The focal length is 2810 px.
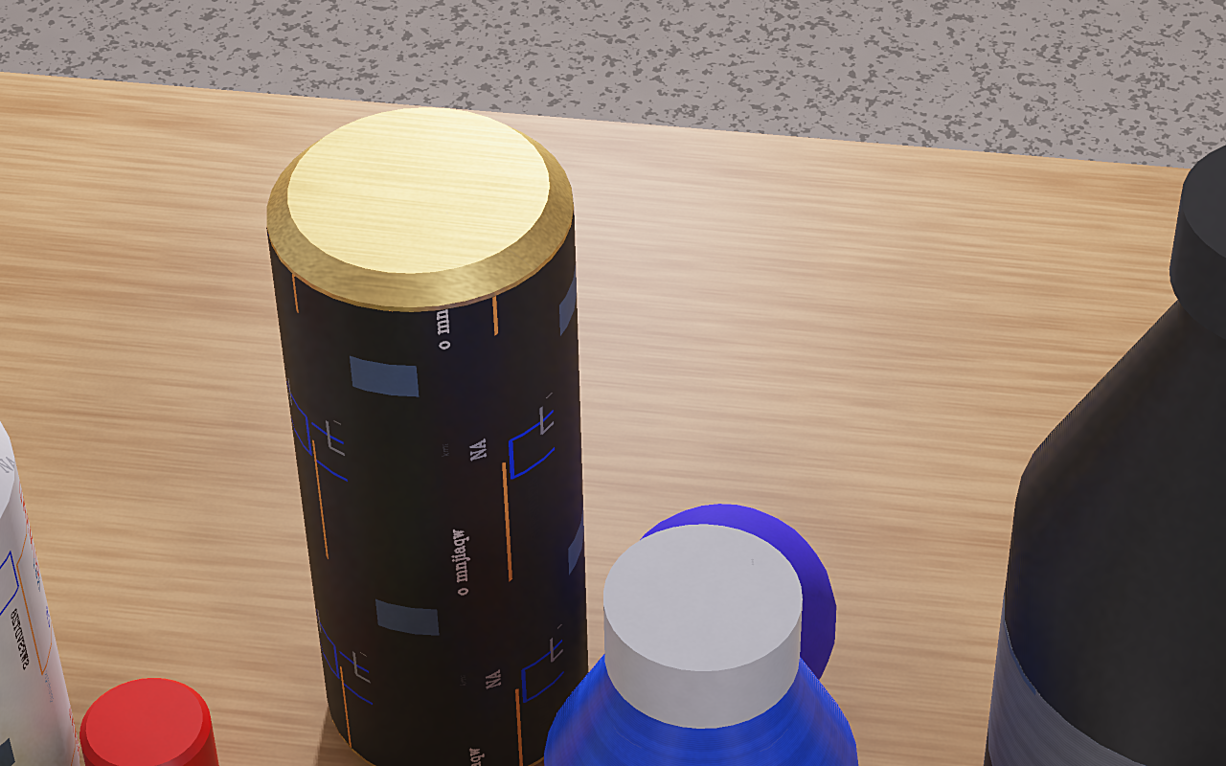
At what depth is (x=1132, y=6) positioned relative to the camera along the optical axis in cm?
199.0

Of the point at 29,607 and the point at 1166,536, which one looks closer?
the point at 1166,536

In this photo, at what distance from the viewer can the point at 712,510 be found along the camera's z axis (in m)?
0.551

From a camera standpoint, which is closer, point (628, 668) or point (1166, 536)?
point (1166, 536)

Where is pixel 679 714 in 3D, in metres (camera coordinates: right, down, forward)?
(0.010, 0.050, 0.419)

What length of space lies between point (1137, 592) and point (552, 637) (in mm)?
168

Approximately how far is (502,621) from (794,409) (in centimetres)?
13.4

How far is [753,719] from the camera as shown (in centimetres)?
42.4

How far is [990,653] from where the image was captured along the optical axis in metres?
0.580

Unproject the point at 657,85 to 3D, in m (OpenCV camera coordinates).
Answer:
(0.031, -0.205, 1.930)

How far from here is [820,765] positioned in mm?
435

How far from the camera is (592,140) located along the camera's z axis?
70.7 cm

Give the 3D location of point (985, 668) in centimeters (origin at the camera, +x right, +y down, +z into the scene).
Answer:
(7.6, 5.9, 57.7)

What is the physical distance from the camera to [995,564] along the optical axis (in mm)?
598

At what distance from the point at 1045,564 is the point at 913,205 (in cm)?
29.2

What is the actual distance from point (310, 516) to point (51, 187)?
209 millimetres

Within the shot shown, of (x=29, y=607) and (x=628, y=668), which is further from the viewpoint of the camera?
(x=29, y=607)

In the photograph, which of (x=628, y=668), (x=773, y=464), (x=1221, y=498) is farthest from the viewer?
(x=773, y=464)

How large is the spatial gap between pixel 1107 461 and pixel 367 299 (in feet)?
0.440

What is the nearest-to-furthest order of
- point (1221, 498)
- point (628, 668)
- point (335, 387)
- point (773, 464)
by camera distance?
point (1221, 498), point (628, 668), point (335, 387), point (773, 464)

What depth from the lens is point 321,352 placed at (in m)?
0.480

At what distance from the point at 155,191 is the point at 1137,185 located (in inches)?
9.54

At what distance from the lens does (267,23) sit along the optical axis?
1.990 m
